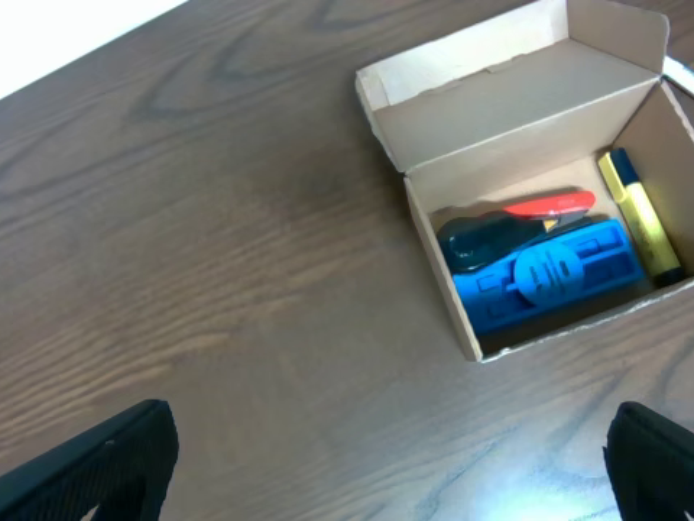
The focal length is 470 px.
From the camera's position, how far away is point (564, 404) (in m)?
0.360

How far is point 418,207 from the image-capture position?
31.1cm

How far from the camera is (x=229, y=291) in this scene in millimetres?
434

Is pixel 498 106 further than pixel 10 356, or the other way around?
pixel 10 356

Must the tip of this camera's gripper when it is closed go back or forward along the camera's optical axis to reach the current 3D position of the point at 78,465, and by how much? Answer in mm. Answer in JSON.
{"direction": "back", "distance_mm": 23}

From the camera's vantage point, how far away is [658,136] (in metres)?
0.323

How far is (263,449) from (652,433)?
0.367 meters

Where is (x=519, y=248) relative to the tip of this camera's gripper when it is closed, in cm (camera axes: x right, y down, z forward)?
(13.0, -4.4, 26.8)

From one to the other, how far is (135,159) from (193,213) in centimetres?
8.8

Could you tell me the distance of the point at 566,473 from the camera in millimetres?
349

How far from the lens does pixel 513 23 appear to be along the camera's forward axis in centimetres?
39.8

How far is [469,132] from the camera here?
1.079 ft

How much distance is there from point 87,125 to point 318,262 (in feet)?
0.954

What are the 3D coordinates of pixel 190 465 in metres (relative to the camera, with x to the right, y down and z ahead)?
(-0.131, 0.173, 0.406)

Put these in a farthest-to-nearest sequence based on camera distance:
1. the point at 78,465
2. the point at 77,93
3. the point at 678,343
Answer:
1. the point at 77,93
2. the point at 678,343
3. the point at 78,465

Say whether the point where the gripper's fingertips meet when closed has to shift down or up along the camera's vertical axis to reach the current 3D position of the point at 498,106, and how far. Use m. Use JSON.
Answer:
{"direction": "up", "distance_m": 0.150}

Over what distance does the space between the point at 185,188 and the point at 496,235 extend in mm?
296

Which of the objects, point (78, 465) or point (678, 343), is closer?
point (78, 465)

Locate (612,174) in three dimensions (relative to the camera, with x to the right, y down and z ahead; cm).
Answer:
(22.0, -7.1, 37.0)

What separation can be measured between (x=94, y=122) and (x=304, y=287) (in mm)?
288

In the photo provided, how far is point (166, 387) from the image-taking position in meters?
0.425

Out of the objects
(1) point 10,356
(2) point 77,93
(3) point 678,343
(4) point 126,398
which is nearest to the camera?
(3) point 678,343

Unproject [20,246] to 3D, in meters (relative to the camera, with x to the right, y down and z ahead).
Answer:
(-0.318, -0.013, 0.485)

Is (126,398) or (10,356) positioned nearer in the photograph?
(126,398)

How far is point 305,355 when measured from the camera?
0.408 meters

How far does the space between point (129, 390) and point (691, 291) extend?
488 millimetres

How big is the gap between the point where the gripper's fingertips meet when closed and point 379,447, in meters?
0.309
